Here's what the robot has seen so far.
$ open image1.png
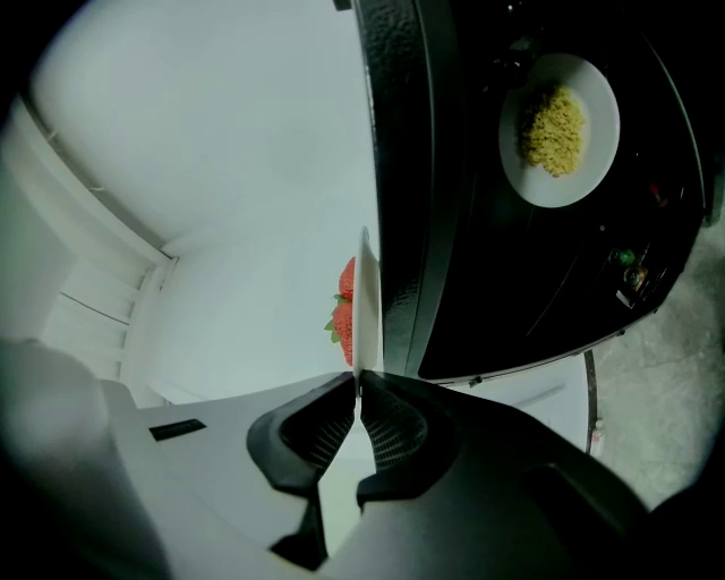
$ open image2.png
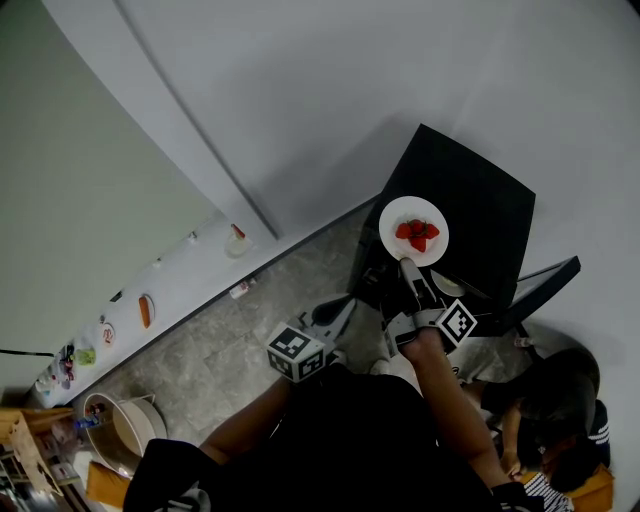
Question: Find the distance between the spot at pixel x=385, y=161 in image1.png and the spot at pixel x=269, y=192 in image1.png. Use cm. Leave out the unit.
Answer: 88.8

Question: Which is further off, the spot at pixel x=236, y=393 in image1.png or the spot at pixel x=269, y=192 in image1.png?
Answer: spot at pixel x=269, y=192 in image1.png

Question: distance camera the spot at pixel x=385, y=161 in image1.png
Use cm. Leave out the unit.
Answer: 6.7

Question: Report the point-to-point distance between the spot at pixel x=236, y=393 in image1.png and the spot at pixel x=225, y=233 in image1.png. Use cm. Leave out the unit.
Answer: 93.8

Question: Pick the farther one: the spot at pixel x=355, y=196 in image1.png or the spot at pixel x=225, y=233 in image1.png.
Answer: spot at pixel x=225, y=233 in image1.png

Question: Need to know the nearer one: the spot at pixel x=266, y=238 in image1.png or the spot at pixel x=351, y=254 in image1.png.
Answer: spot at pixel x=351, y=254 in image1.png

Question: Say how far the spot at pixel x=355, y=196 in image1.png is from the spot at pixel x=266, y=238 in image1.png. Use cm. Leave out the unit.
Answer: 52.6

